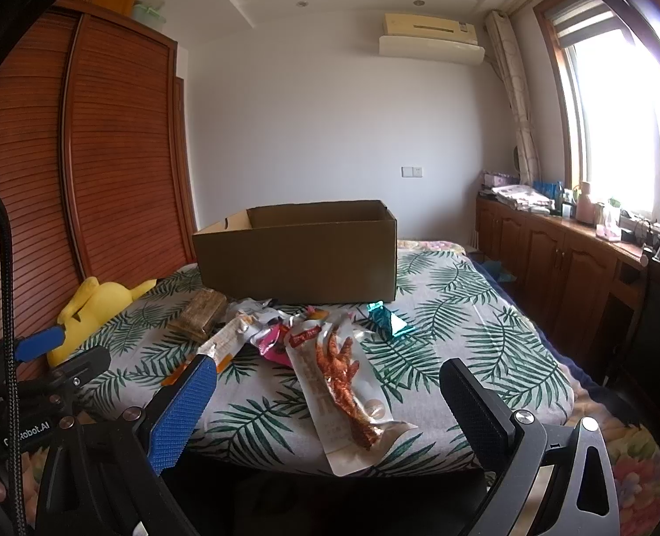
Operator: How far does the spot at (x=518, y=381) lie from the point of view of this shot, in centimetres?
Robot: ~20.6 cm.
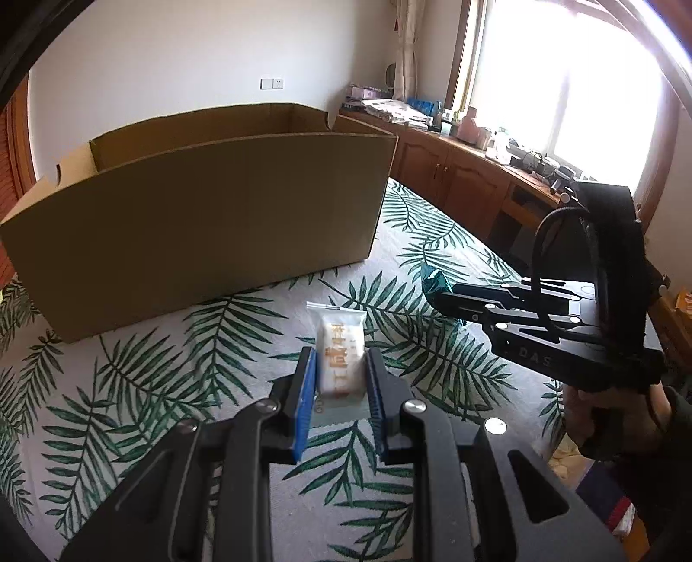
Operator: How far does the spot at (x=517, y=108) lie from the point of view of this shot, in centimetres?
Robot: ~111.1 cm.
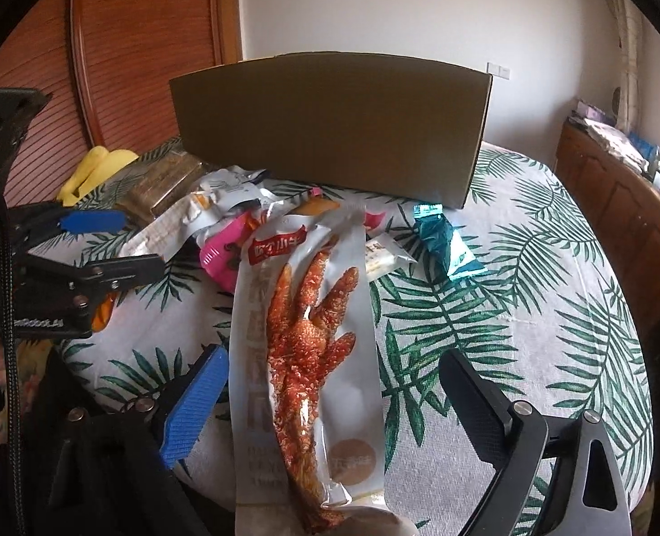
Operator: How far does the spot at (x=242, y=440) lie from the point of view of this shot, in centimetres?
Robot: ~9.5 cm.
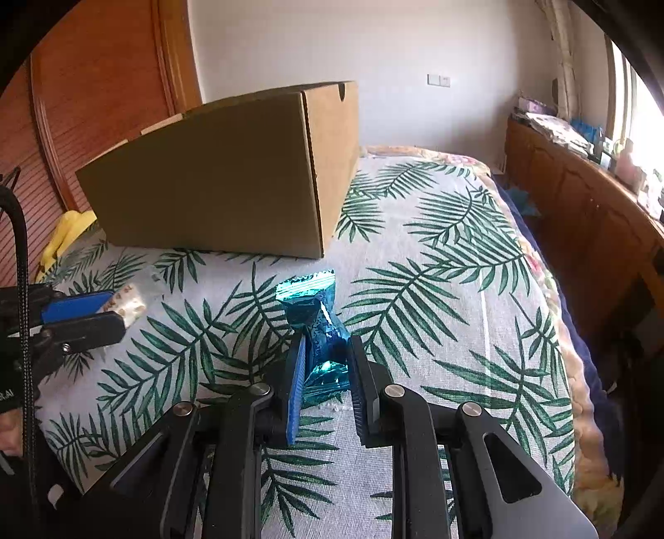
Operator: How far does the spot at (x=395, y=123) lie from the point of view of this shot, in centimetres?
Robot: ~165.1 cm.
